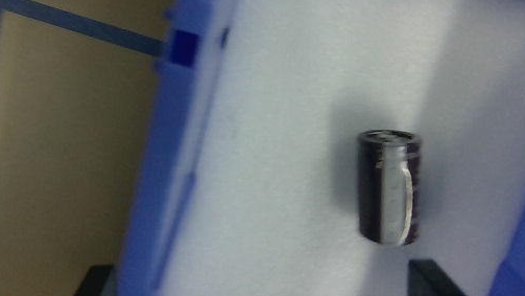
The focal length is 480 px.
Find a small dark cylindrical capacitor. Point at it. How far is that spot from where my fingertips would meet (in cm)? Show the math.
Where the fingertips would meet: at (259, 272), depth ≈ 16.0 cm
Small dark cylindrical capacitor: at (390, 185), depth ≈ 25.4 cm
Forward = object depth - fingertip depth = 25.4 - 16.0 = 9.4 cm
Right of the fingertips ≈ 7.6 cm
Down from the fingertips ≈ -1.0 cm
Straight-line distance = √(forward² + right² + down²) = √(9.4² + 7.6² + (-1.0)²) = 12.1 cm
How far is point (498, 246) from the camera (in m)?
0.284
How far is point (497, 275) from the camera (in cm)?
28.7
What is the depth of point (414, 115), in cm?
27.2
